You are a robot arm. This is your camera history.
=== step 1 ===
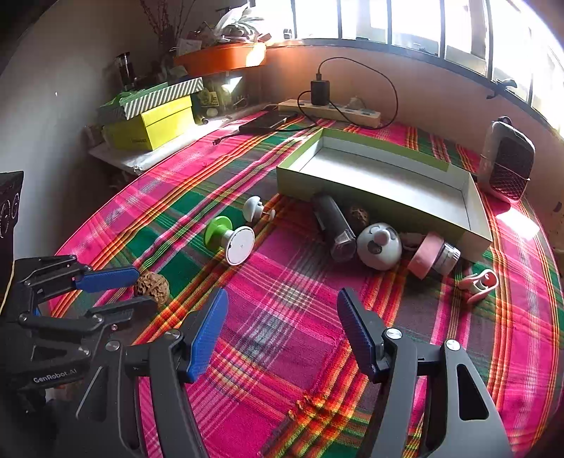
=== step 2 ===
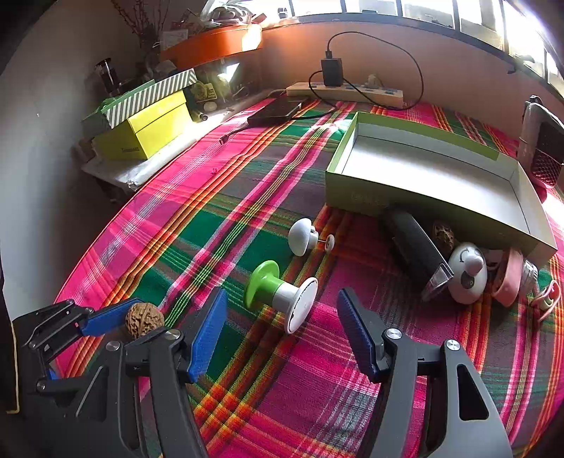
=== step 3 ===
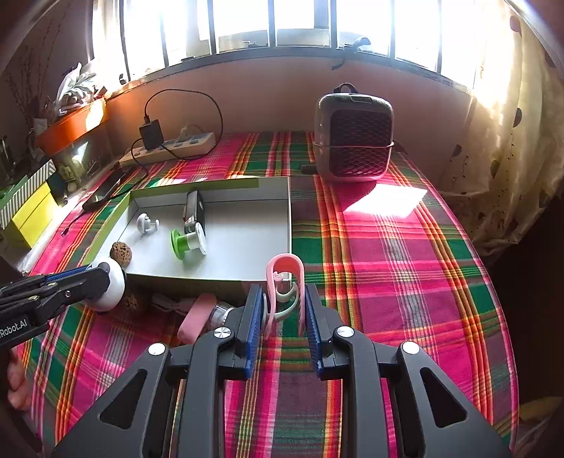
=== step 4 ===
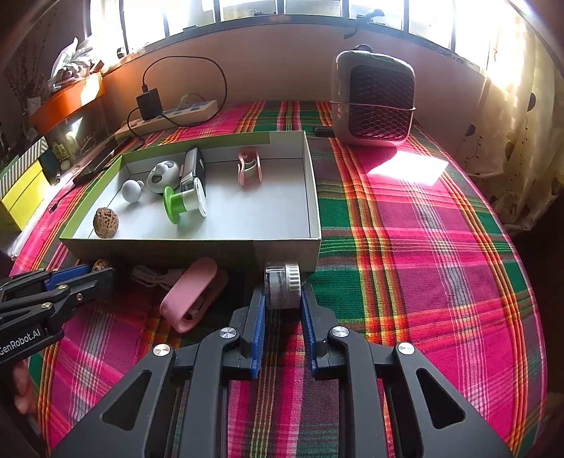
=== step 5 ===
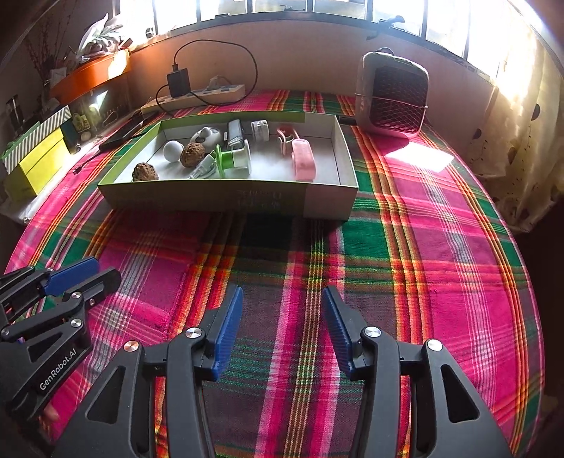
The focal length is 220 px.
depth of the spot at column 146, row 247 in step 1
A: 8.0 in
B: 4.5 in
A
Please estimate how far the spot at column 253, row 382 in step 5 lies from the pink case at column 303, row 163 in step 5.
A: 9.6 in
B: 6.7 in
B
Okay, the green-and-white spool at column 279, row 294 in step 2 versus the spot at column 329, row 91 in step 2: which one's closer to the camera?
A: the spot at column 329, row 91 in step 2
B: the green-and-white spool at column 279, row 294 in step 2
B
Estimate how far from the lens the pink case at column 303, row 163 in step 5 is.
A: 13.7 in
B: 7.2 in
B
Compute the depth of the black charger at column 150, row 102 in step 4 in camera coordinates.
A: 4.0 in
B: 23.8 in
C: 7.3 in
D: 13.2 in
D
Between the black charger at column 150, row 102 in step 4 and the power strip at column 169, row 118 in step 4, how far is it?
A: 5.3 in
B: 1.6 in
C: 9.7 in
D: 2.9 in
D
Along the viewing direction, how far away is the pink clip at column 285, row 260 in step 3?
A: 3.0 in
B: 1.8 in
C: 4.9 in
C
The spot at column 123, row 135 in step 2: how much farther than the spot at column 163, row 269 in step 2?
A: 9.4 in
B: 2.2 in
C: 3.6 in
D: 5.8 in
D
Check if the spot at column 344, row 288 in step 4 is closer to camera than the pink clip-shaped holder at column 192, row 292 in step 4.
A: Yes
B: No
B
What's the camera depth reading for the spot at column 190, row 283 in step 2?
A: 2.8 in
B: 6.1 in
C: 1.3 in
B
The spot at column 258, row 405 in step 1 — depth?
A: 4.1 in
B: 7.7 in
A
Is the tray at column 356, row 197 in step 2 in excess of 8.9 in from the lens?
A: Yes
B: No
B
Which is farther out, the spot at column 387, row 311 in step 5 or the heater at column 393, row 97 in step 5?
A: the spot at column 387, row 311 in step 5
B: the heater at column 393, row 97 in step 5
B
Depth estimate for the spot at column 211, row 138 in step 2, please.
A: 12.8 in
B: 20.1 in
A
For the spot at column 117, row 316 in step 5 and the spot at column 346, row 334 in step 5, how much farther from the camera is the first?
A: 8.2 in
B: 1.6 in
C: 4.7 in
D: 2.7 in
B
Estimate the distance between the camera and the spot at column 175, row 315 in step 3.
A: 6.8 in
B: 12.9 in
A
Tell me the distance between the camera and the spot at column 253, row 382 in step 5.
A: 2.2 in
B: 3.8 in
B
